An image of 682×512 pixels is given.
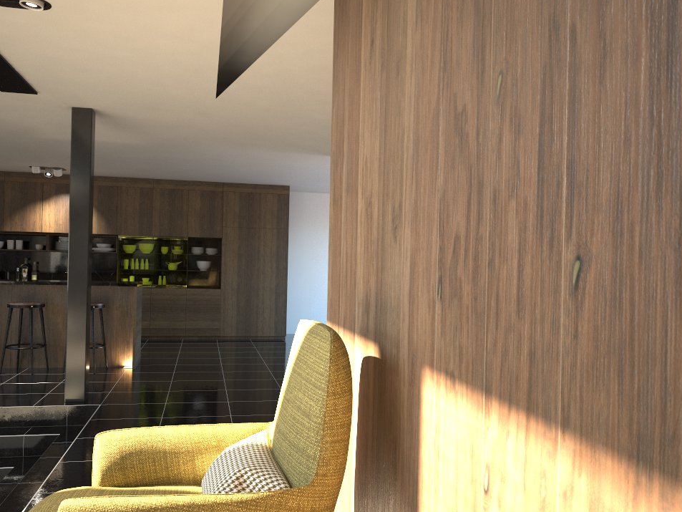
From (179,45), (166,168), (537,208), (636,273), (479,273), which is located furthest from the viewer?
(166,168)

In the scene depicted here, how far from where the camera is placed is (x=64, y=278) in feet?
36.4

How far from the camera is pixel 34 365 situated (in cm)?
758

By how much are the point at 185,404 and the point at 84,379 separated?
95 centimetres

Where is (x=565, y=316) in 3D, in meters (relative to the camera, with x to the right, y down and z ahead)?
(0.38, 0.10, 1.06)

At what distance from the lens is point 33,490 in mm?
4029

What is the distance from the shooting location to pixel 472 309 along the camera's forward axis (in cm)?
143

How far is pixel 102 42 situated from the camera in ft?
13.4

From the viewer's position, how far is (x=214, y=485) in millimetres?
1963

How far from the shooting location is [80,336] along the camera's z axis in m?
5.81

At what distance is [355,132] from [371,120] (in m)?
0.25

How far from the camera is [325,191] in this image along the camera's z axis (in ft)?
39.0

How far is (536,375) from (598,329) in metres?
0.21

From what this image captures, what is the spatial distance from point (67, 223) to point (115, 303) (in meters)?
3.30

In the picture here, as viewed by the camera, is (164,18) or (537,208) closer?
(537,208)

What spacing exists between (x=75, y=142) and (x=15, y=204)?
5.21 metres

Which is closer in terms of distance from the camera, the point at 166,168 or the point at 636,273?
the point at 636,273

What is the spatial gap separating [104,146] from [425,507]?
713 centimetres

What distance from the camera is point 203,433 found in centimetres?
238

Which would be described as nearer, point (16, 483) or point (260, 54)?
point (16, 483)

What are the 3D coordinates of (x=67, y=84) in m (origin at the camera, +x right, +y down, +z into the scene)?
(-2.18, -1.37, 5.08)

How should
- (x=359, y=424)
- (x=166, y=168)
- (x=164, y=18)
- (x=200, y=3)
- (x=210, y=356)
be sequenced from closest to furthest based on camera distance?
(x=359, y=424), (x=200, y=3), (x=164, y=18), (x=210, y=356), (x=166, y=168)

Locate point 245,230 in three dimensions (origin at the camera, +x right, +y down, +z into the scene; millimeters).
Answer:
(-1645, -445, 10986)
